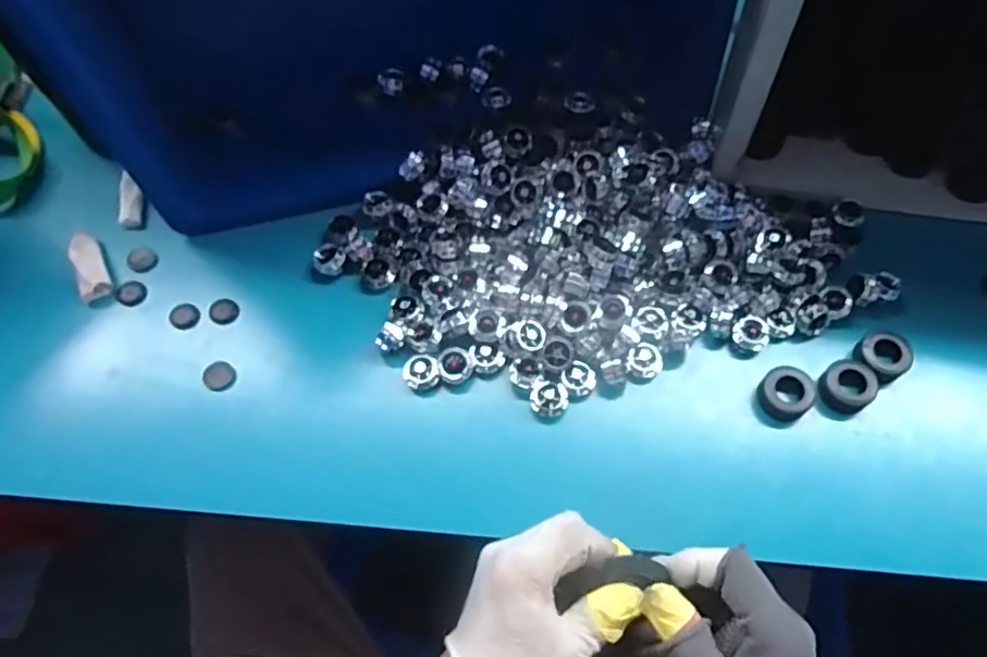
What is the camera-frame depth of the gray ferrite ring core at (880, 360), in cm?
46.9
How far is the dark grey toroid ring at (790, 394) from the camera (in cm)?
45.8
